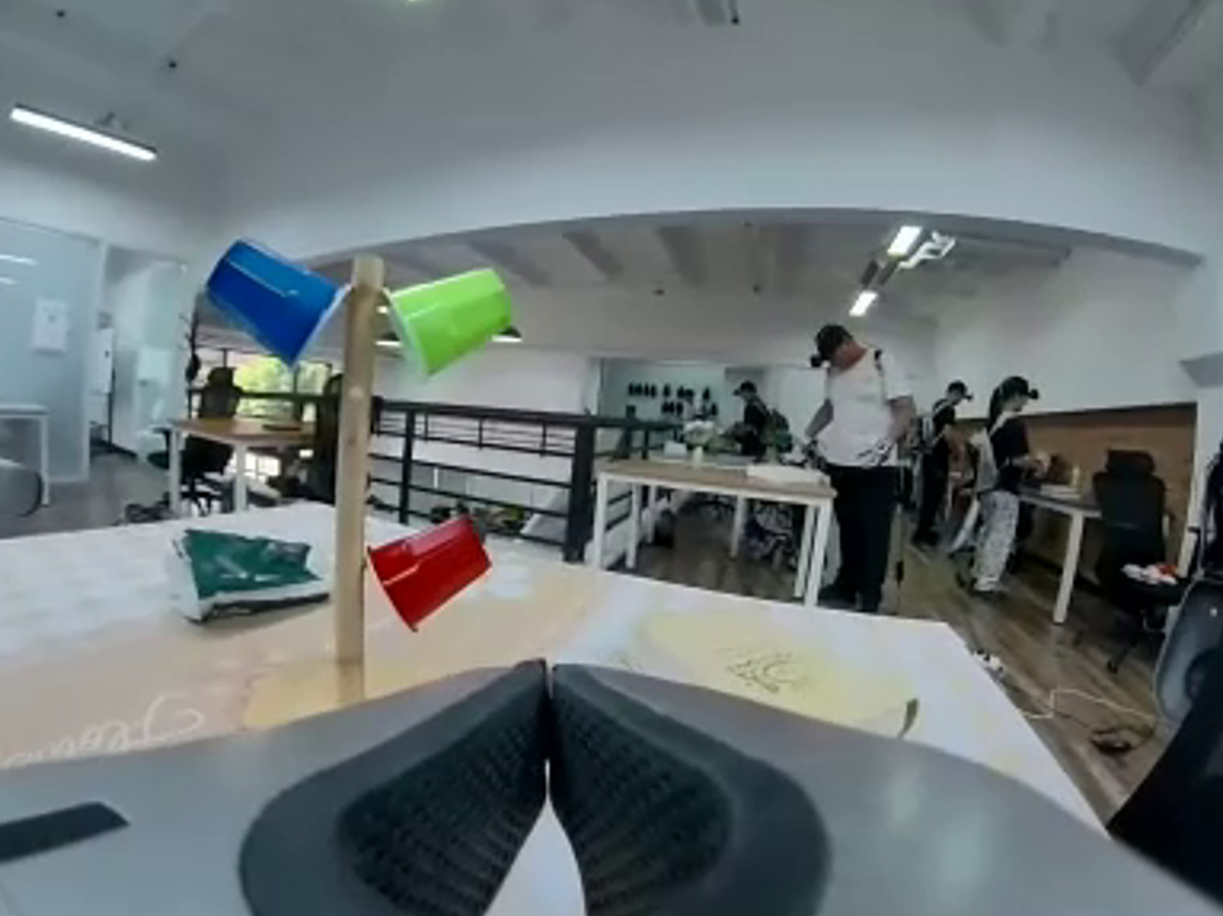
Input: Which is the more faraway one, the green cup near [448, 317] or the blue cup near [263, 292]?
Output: The green cup.
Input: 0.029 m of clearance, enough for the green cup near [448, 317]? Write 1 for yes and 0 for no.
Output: 0
